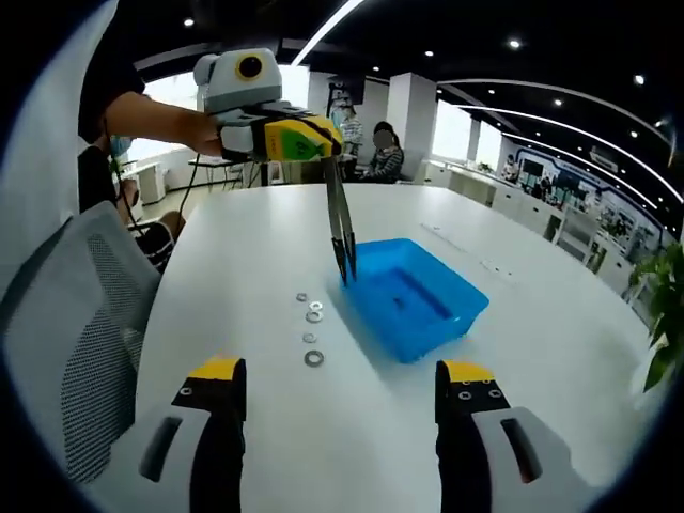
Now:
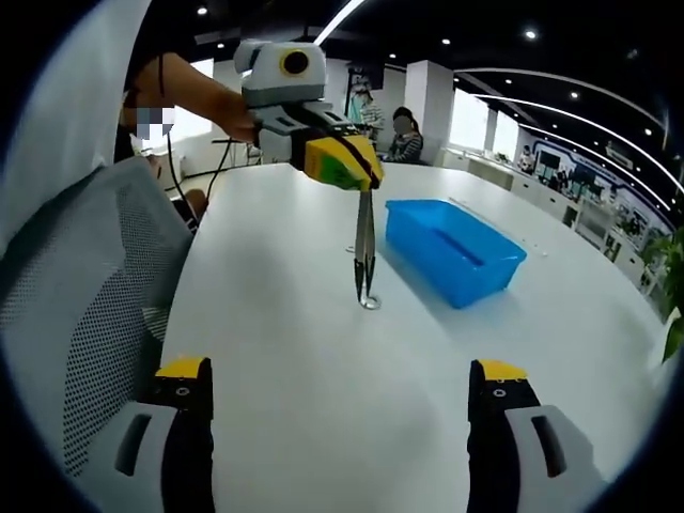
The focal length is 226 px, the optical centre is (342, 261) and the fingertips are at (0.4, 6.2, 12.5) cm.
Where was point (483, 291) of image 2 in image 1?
[438, 340]
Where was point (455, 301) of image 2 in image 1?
[405, 357]
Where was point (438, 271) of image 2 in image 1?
[388, 327]
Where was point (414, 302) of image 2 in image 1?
[361, 360]
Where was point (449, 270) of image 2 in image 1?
[397, 329]
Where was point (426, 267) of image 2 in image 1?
[378, 320]
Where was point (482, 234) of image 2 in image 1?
[444, 277]
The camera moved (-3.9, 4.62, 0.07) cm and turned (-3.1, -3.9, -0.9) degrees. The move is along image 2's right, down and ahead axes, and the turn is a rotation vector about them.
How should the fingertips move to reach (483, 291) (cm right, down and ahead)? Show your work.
Same point in image 1: (438, 340)
Lens distortion: too large to triangulate
Depth ≈ 19.9 cm
Right of the camera ≈ 14.5 cm
Down from the camera ≈ 3.1 cm
Offset = (right, down, depth) − fingertips = (14.5, 3.1, 19.9) − (0.4, 6.2, 12.5) = (14.1, -3.1, 7.4) cm
Is that point where the fingertips would close? no
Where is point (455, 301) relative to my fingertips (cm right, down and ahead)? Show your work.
Same point in image 1: (405, 357)
Lens distortion: too large to triangulate
Depth ≈ 20.2 cm
Right of the camera ≈ 11.2 cm
Down from the camera ≈ 4.0 cm
Offset = (right, down, depth) − fingertips = (11.2, 4.0, 20.2) − (0.4, 6.2, 12.5) = (10.8, -2.2, 7.7) cm
Is that point where the fingertips would close? no
